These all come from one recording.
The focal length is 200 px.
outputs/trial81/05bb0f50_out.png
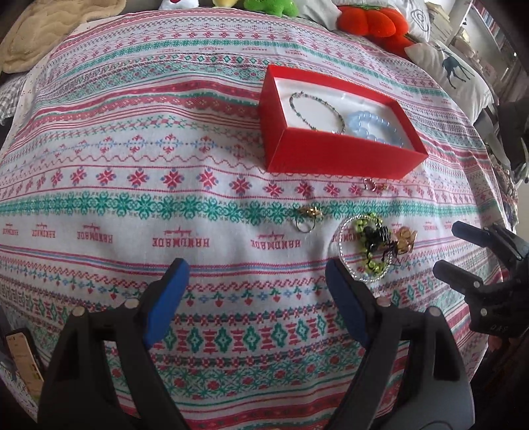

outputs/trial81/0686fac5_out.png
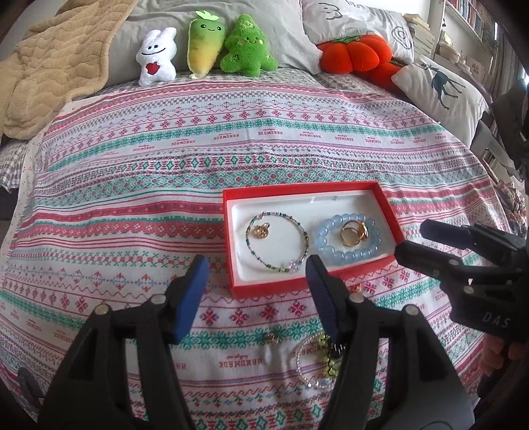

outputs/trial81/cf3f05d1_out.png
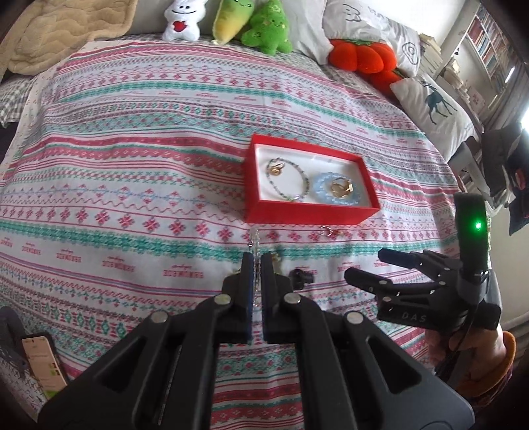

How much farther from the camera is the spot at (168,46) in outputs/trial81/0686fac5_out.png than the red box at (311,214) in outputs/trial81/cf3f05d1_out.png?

0.155 m

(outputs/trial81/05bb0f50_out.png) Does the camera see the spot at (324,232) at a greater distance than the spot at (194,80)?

No

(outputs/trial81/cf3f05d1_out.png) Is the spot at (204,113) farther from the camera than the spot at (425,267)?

Yes

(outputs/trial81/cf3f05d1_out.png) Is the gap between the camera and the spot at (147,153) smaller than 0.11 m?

No

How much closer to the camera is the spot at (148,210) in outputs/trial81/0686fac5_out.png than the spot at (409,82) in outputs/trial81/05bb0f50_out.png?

0.098 m

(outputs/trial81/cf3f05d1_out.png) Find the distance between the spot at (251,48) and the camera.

0.491 m

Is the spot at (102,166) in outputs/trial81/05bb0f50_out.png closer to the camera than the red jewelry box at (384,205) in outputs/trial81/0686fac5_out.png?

Yes

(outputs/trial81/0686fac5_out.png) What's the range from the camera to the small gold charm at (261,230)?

0.189 m

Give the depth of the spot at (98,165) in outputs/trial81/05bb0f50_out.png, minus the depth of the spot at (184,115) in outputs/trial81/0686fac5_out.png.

-0.195 m

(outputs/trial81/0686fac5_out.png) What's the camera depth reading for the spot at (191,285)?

0.088 m

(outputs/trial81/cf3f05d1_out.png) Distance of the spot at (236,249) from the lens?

0.223 m

